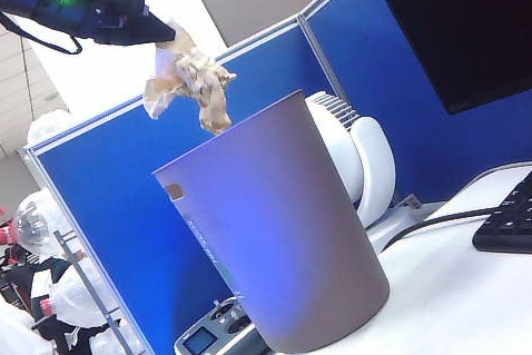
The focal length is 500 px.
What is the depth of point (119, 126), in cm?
88.0
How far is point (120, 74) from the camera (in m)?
1.874
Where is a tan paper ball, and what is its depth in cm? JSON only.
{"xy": [189, 77], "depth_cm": 56.4}
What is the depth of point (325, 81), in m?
1.042
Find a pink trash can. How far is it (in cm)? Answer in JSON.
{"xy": [278, 235], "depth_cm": 52.2}
